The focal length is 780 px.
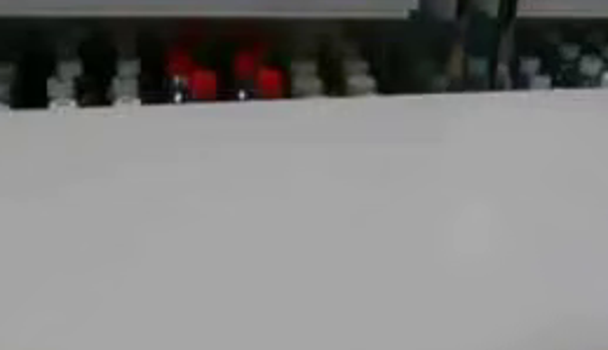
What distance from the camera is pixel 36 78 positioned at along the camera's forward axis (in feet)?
3.42

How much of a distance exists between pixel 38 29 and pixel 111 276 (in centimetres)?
91.0

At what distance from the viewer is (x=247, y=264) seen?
285 mm

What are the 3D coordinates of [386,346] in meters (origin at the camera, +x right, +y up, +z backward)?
(0.027, -0.055, -0.244)

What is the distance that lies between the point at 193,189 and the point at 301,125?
78 millimetres

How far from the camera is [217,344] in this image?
9.69 inches

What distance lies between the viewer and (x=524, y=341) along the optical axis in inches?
9.69

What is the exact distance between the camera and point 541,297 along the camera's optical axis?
267mm

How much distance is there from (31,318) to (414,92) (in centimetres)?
76.8

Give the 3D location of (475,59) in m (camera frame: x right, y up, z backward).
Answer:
(0.197, 0.131, -0.873)

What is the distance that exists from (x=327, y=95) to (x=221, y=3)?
23.7 cm

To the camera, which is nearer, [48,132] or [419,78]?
[48,132]

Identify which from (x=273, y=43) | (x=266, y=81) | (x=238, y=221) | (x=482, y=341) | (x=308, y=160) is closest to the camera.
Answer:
(x=482, y=341)

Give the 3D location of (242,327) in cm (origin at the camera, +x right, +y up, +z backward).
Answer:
(-1.8, -4.9, -25.3)

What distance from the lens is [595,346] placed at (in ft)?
0.80

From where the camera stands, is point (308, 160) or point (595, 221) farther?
point (308, 160)

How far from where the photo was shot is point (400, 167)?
1.154 feet

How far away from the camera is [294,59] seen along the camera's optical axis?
1108 millimetres

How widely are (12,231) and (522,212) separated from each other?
0.647 feet

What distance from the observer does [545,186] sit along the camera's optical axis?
1.115 ft

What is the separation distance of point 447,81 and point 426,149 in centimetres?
54.1

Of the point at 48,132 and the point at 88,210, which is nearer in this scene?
the point at 88,210

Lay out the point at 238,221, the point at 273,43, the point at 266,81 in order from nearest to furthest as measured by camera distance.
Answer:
the point at 238,221
the point at 266,81
the point at 273,43
